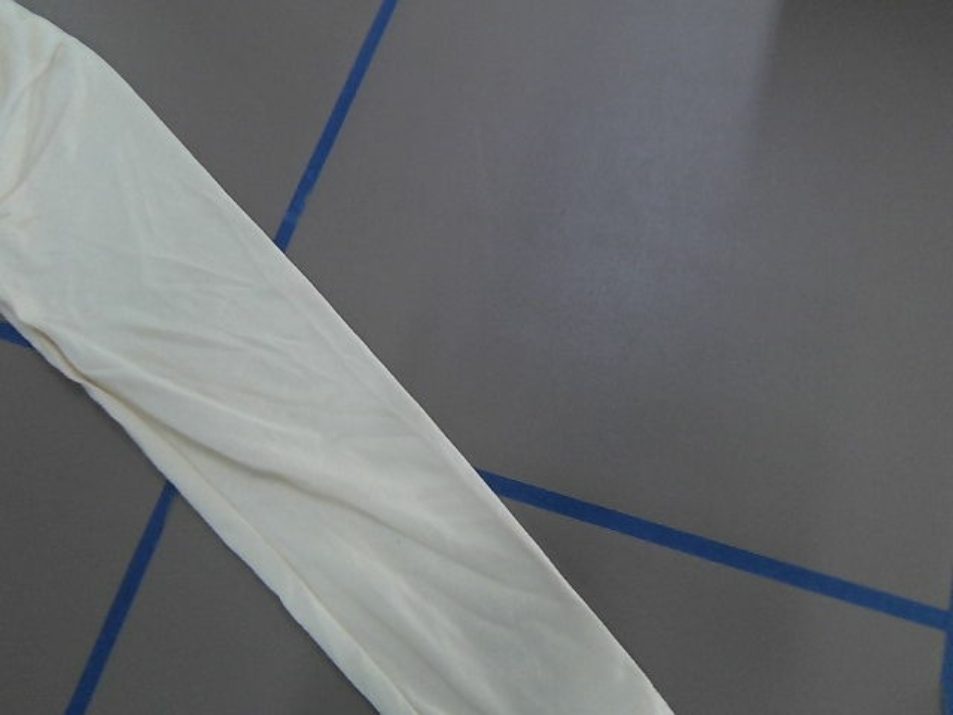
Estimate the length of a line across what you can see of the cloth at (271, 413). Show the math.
Real size ≈ 12.5 cm
Edges: (184, 495), (355, 336)
Size in pixels = √((355 − 184)² + (495 − 336)²) = 233 px
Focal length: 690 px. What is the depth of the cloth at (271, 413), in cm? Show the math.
Depth = focal length × real size / size in pixels = 690 × 12.5 / 233 = 37.0 cm
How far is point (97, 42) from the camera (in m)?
0.46
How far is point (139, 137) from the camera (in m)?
0.44
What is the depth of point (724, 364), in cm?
38.0
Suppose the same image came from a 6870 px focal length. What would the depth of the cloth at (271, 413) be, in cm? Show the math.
Depth = focal length × real size / size in pixels = 6870 × 12.5 / 233 = 368.6 cm
